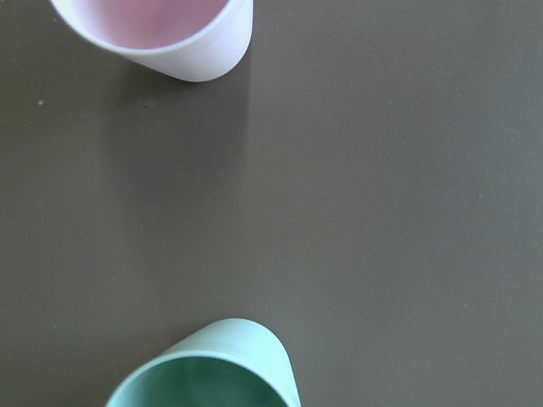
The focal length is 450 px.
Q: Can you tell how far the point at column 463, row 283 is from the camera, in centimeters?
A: 22.8
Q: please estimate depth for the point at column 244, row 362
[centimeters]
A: 15.6
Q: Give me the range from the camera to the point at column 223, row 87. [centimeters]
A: 23.6
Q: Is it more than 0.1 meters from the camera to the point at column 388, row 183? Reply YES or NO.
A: YES
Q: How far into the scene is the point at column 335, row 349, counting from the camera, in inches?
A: 9.2
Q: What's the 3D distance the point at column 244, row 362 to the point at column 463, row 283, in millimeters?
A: 131
